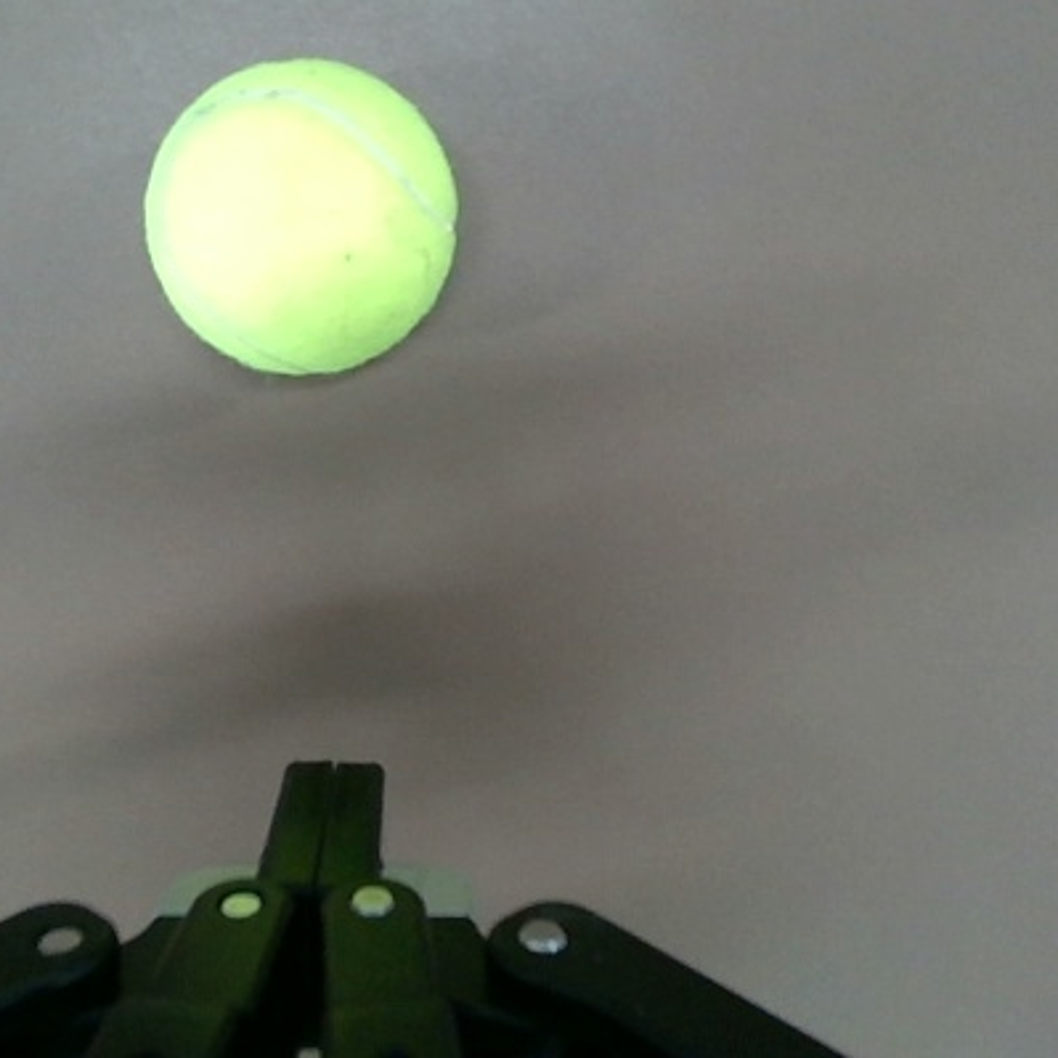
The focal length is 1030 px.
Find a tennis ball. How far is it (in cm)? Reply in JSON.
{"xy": [300, 197], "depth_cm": 19.5}
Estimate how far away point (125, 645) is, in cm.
27.3
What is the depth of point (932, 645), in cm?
28.3
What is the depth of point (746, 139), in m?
0.25
